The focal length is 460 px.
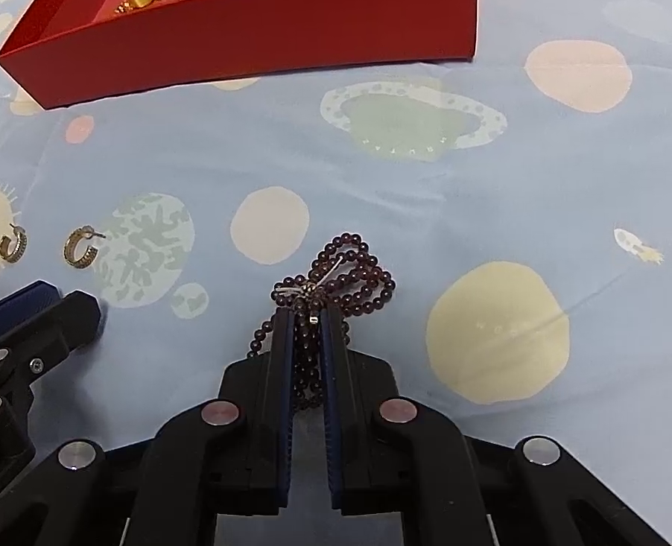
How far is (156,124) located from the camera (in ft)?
0.64

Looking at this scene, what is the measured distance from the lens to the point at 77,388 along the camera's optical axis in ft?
0.51

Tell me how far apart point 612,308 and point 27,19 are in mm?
315

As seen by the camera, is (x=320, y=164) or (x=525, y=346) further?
(x=320, y=164)

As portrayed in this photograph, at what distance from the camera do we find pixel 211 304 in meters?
0.16

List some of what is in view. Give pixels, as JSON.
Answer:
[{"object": "dark purple bead bracelet", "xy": [341, 282]}]

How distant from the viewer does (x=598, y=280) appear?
0.445 ft

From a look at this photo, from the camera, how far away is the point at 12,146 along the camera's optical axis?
0.22 metres

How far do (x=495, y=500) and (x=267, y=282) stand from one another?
0.11 metres

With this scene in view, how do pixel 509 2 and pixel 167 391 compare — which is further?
pixel 509 2

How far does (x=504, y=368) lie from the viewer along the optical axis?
0.13 metres

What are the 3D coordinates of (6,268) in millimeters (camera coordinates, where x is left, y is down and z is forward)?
(161, 3, 186)

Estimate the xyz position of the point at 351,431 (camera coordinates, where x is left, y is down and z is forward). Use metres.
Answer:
(-0.003, 0.028, 0.077)

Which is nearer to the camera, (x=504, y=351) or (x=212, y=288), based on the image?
(x=504, y=351)

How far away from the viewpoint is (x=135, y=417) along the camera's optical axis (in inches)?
5.87

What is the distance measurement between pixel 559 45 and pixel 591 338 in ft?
0.42

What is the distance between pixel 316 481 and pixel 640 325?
0.372ft

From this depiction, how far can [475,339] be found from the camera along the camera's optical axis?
0.454ft
